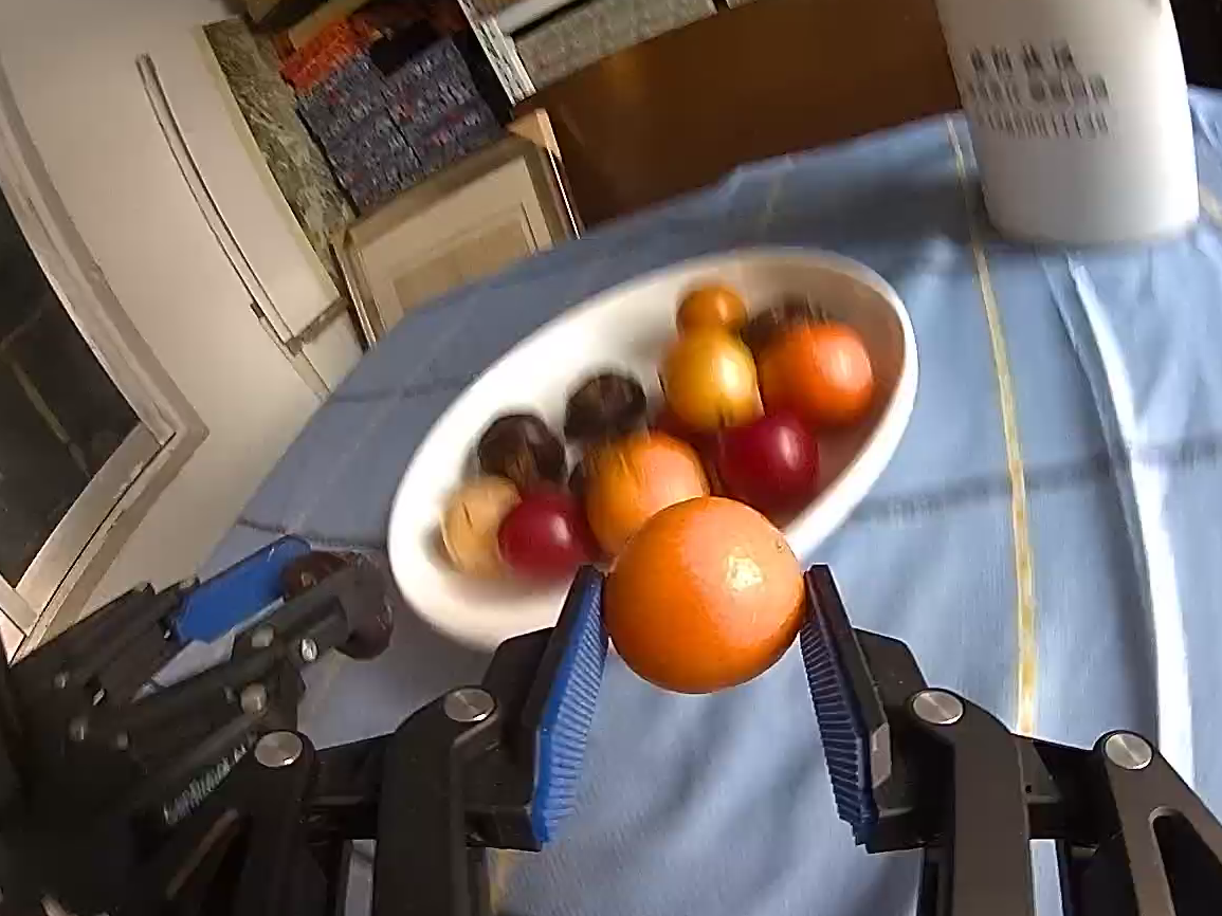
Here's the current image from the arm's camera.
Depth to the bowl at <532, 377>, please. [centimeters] It's about 38.1 centimeters away.
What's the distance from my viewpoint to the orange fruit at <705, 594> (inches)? Looks like 4.3 inches.
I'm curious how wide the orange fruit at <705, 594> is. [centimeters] Around 3.6 centimeters, I'd say.
